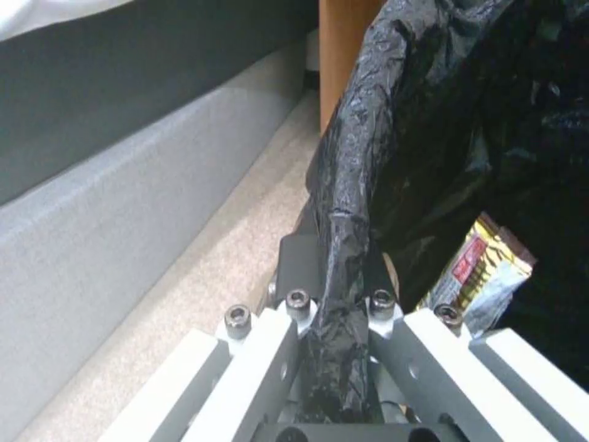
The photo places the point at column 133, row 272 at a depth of 0.459 m.
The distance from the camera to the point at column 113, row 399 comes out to 0.385 m.
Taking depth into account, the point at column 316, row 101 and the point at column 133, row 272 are 0.695 m apart.
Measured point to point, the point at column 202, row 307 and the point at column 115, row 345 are 0.127 m apart.
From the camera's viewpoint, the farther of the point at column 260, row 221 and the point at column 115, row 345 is the point at column 260, row 221.
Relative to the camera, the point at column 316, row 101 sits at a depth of 0.970 m.
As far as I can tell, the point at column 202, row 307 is 0.466 m from the camera.
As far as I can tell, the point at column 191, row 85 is 0.493 m from the camera.
